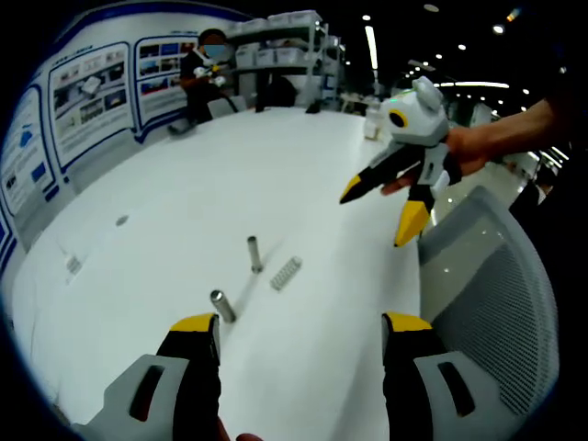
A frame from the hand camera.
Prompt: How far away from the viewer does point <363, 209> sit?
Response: approx. 37.0 cm

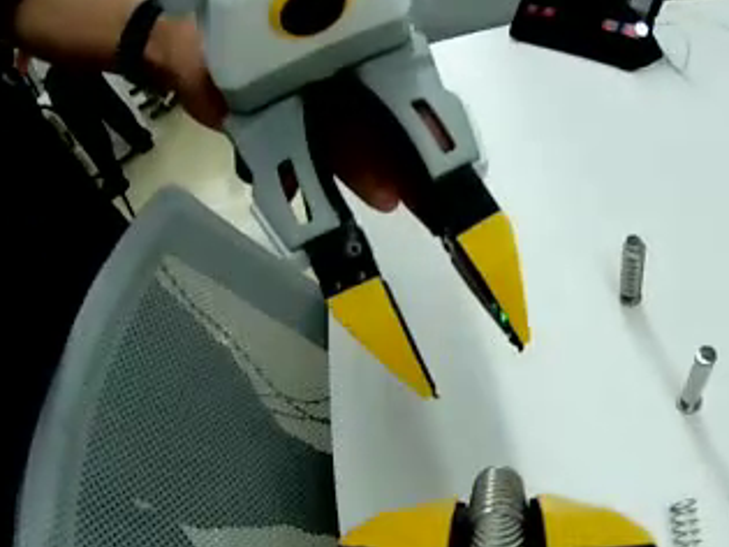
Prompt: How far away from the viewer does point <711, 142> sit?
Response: approx. 36.5 cm

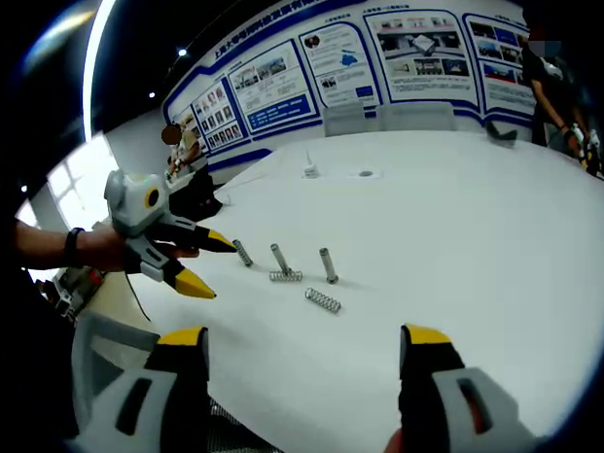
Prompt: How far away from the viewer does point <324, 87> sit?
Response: approx. 186.9 cm

